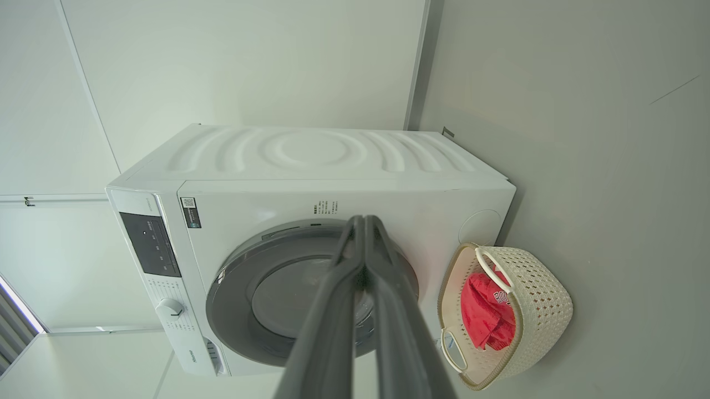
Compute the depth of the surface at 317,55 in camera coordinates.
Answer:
88.9 centimetres
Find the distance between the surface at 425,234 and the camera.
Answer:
55.4 centimetres
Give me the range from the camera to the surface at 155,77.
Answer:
84.6 centimetres
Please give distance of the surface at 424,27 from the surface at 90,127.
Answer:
116.3 centimetres
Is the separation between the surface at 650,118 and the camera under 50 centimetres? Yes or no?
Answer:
yes
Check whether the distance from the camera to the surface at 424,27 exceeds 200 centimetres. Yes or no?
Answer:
no
